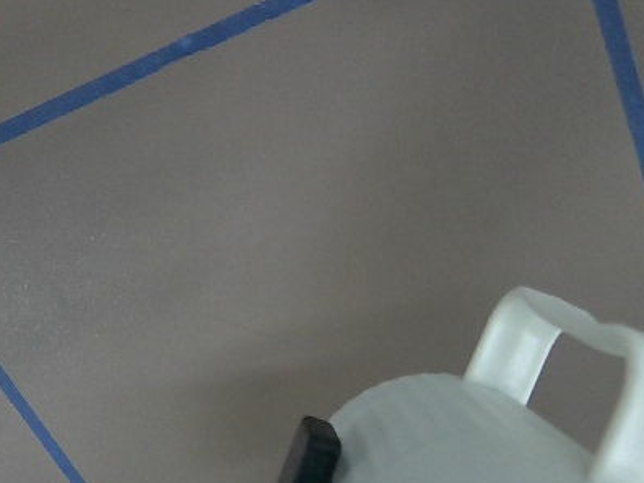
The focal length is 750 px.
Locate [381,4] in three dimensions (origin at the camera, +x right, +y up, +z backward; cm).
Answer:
(2.8, 11.1, -35.9)

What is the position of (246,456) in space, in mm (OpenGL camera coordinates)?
(-49, -140, -489)

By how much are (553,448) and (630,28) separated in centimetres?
23.8

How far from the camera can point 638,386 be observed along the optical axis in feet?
0.613

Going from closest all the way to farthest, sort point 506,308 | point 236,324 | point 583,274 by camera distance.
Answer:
point 506,308 → point 583,274 → point 236,324

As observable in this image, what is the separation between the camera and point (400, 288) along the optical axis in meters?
0.426

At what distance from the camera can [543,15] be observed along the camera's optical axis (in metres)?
0.357

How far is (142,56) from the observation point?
375 mm

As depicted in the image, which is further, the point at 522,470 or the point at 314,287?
the point at 314,287

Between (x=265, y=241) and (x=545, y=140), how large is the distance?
6.06 inches

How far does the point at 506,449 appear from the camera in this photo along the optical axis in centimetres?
18.9

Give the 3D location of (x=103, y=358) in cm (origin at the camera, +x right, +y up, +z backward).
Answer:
(-13.6, -7.3, -46.1)

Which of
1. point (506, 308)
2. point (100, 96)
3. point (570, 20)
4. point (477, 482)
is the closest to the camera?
point (477, 482)

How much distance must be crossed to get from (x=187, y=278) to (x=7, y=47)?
15.7cm

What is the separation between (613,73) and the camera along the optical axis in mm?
368

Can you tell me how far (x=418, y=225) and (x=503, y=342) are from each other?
0.171 m

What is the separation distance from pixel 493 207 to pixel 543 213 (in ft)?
0.085

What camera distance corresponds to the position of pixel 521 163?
0.390 m

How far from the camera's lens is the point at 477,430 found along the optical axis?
0.649 feet

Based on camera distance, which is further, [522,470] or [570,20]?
[570,20]

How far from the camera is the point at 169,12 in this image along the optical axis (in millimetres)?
365

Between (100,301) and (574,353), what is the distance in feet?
0.906
